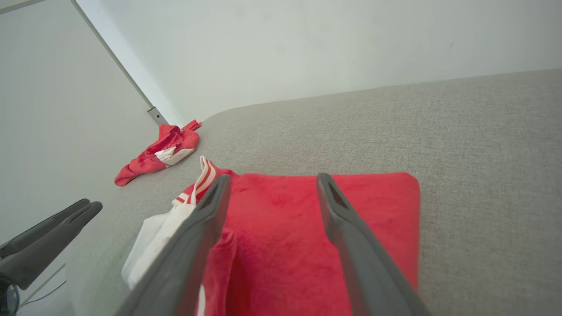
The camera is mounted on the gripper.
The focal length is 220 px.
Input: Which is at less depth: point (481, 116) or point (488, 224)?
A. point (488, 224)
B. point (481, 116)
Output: A
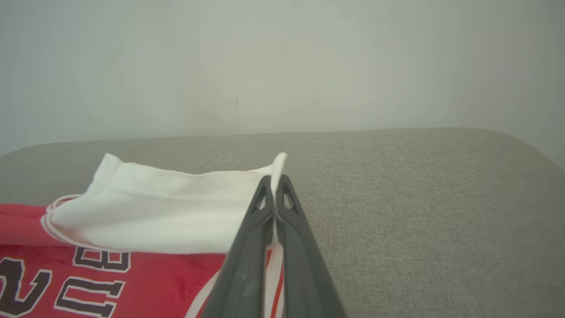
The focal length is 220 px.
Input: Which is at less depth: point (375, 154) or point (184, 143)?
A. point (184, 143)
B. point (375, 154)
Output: B
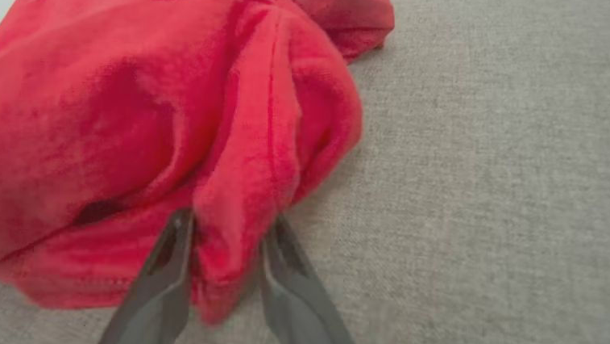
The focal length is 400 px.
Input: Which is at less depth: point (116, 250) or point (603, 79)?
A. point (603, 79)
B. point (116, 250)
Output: B
